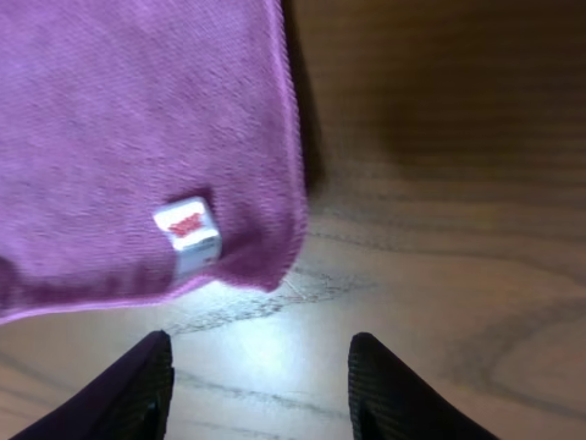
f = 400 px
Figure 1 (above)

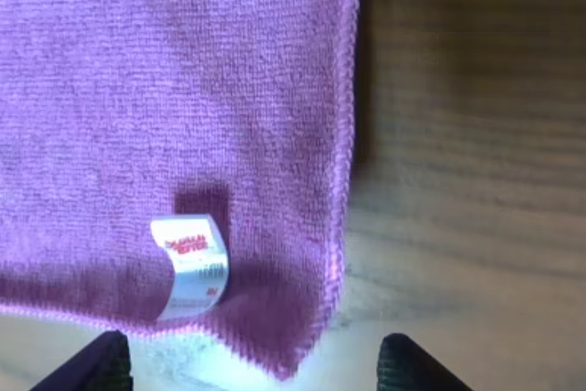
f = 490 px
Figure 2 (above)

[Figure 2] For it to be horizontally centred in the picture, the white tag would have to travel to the right.
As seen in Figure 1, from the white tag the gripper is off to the right.
